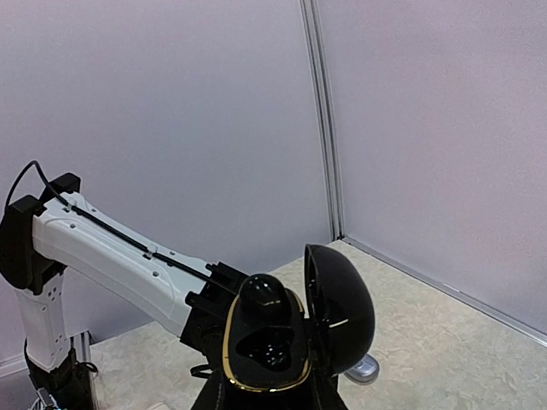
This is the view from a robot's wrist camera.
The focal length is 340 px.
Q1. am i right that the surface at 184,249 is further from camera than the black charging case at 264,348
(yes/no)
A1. Yes.

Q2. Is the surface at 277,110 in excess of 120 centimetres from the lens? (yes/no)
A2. No.

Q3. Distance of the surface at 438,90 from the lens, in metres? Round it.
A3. Roughly 0.56 metres.

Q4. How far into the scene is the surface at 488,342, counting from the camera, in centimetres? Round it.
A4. Roughly 49 centimetres.

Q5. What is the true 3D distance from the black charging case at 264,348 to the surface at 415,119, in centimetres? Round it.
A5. Roughly 66 centimetres.

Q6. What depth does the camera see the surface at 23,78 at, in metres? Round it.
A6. Roughly 0.50 metres.

